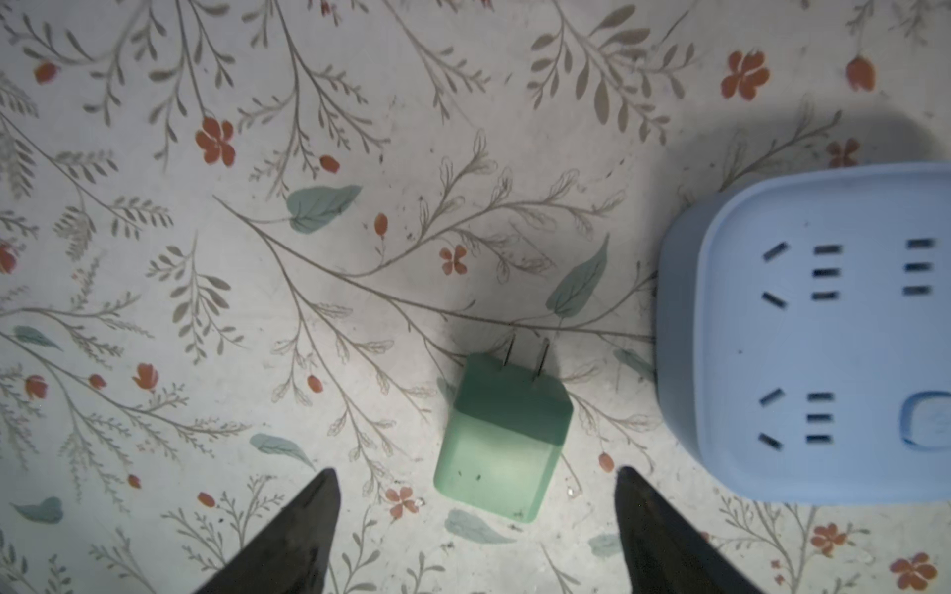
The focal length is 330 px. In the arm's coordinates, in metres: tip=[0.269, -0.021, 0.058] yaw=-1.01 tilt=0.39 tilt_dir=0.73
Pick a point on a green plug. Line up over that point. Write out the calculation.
Green plug: at (510, 417)
Going straight down, the gripper lands at: (477, 450)
Offset right in the picture ≈ 0.011 m
Offset up in the picture ≈ 0.011 m
Picture right, in the arm's axes = (cos(yaw), sin(yaw)) = (cos(-1.01), sin(-1.01)) = (0.532, -0.847)
Picture up, in the arm's axes = (-sin(yaw), cos(yaw)) = (0.847, 0.532)
Move = offset right × picture right + offset up × picture up = 0.011 × (0.532, -0.847) + 0.011 × (0.847, 0.532) = (0.015, -0.003) m
Goal = tip + move = (0.269, -0.021) + (0.015, -0.003) = (0.284, -0.024) m
Length of the move = √(0.015² + (-0.003)²) = 0.015 m
Lined up before the move (within 0.02 m)? 0.015 < 0.02, so yes
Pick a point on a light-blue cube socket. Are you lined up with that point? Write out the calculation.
Light-blue cube socket: at (804, 281)
Going straight down, the gripper lands at: (477, 450)
Offset right in the picture ≈ 0.102 m
Offset up in the picture ≈ 0.054 m
Picture right, in the arm's axes = (cos(yaw), sin(yaw)) = (cos(-1.01), sin(-1.01)) = (0.532, -0.847)
Picture up, in the arm's axes = (-sin(yaw), cos(yaw)) = (0.847, 0.532)
Move = offset right × picture right + offset up × picture up = 0.102 × (0.532, -0.847) + 0.054 × (0.847, 0.532) = (0.100, -0.058) m
Goal = tip + move = (0.269, -0.021) + (0.100, -0.058) = (0.369, -0.079) m
Length of the move = √(0.100² + (-0.058)²) = 0.116 m
Lined up (within 0.02 m)? 0.116 ≥ 0.02, so no
